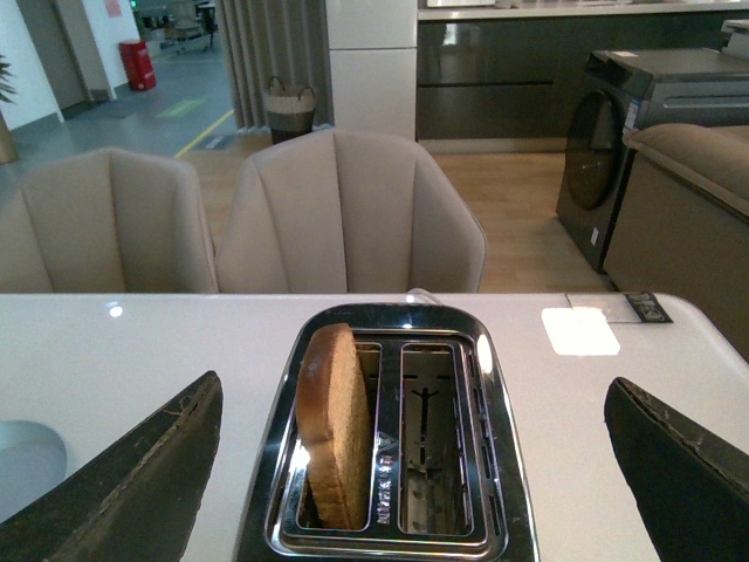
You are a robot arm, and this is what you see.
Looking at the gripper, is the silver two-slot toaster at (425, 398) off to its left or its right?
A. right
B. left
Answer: A.
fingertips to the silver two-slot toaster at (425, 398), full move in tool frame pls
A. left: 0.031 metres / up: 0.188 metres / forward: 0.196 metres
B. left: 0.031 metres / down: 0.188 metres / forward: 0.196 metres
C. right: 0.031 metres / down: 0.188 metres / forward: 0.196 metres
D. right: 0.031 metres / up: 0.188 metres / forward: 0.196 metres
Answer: C.
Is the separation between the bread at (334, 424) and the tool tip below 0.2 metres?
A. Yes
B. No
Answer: A.
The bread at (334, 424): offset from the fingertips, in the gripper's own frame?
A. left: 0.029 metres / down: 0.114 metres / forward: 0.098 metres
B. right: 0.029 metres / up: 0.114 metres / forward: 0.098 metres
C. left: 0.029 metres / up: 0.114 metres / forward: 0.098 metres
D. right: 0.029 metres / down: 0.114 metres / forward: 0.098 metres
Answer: A.
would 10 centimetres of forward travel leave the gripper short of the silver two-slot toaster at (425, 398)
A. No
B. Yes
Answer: B.
